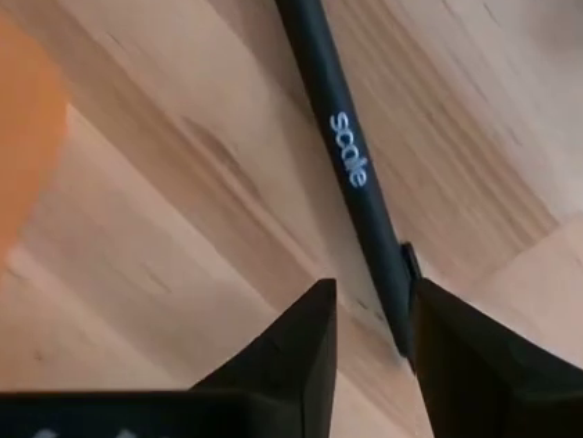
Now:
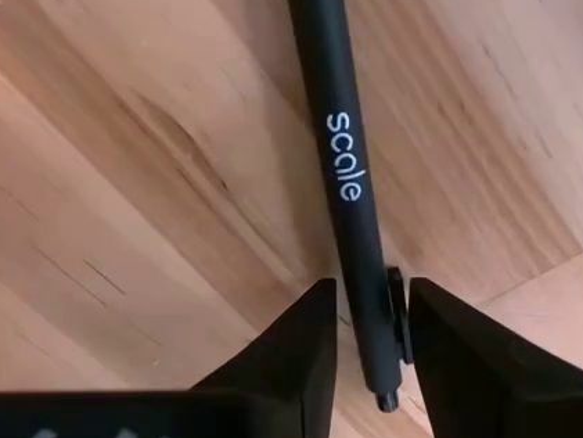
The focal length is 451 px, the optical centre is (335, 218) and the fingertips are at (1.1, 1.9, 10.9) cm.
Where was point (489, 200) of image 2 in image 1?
[475, 187]
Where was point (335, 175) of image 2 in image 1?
[344, 166]
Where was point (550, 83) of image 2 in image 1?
[512, 86]
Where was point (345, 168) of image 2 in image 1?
[350, 159]
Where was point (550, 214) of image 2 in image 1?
[528, 195]
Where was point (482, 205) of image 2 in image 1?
[470, 192]
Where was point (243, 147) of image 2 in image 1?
[266, 151]
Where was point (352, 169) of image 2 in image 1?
[356, 160]
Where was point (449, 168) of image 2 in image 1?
[438, 160]
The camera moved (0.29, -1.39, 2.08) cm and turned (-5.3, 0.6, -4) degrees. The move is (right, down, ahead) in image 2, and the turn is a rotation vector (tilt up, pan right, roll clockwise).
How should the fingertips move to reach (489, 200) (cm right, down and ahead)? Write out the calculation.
Match in image 1: (475, 187)
Lens distortion: small
Corrected for the turn = (475, 187) rotated by (5.3, -0.6, 4) degrees = (474, 155)
Disparity in y = 155 - 200 = -45 px
Pixels from centre = 155 - 218 = -63 px
Depth = (focal length · move down - pixels from centre · move ahead) / disparity = (451 · (-1.39) - (-63) · 2.08) / (-45) = (-626.89 - (-131.04)) / (-45) = -495.85 / (-45) = 11.0 cm
Right of the camera = (x - centre x) · depth / focal length = (489 - 335) · 11.0 / 451 = 3.8 cm
Down from the camera = (y - centre y) · depth / focal length = (200 - 218) · 11.0 / 451 = -0.4 cm
From the fingertips = (right, down, depth) - fingertips = (3.8, -0.4, 11.0) - (1.1, 1.9, 10.9) = (2.7, -2.3, 0.1) cm
Between the fingers? no
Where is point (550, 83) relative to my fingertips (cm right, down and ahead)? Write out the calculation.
Match in image 1: (512, 86)
Lens distortion: small
Corrected for the turn = (512, 86) rotated by (5.3, -0.6, 4) degrees = (522, 53)
Disparity in y = 53 - 83 = -30 px
Pixels from centre = 53 - 218 = -165 px
Depth = (focal length · move down - pixels from centre · move ahead) / disparity = (451 · (-1.39) - (-165) · 2.08) / (-30) = (-626.89 - (-343.2)) / (-30) = -283.69 / (-30) = 9.5 cm
Right of the camera = (x - centre x) · depth / focal length = (550 - 335) · 9.5 / 451 = 4.5 cm
Down from the camera = (y - centre y) · depth / focal length = (83 - 218) · 9.5 / 451 = -2.8 cm
From the fingertips = (right, down, depth) - fingertips = (4.5, -2.8, 9.5) - (1.1, 1.9, 10.9) = (3.4, -4.7, -1.4) cm
Between the fingers? no
